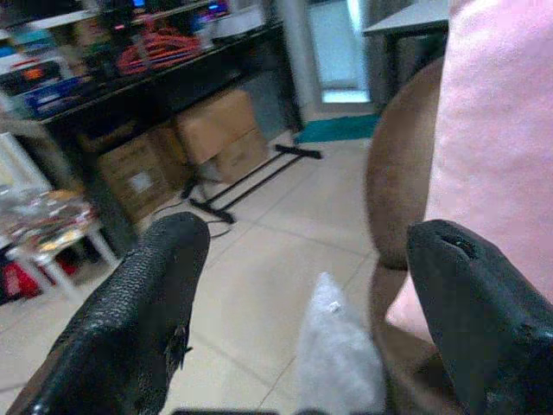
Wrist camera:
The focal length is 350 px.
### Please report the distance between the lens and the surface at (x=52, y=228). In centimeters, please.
131.4 centimeters

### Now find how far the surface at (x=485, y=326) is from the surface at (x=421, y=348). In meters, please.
0.546 meters

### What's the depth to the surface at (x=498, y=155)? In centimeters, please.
27.4 centimeters

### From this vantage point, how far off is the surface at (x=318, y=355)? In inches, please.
23.5 inches

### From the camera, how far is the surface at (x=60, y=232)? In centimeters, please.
133.2 centimeters

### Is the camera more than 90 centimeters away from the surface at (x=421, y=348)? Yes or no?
no

